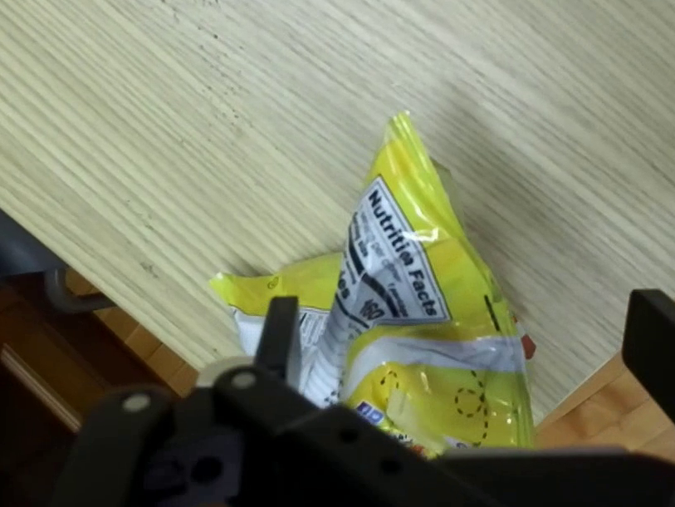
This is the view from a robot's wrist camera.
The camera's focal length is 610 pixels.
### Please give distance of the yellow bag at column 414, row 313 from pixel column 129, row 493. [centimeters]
10.5

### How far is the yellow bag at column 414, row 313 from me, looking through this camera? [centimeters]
17.7

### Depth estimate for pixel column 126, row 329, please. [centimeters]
87.5

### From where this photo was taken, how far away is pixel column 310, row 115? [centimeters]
24.7

